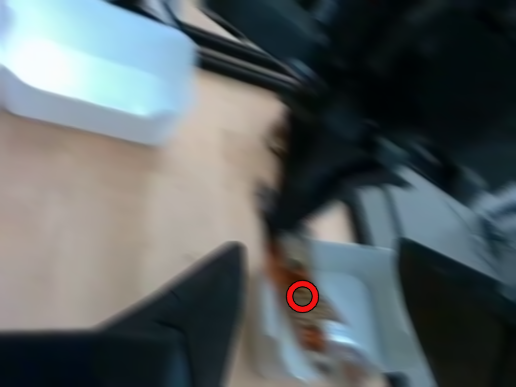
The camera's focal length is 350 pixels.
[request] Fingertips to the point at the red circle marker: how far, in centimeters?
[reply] My estimate: 6.5 centimeters.
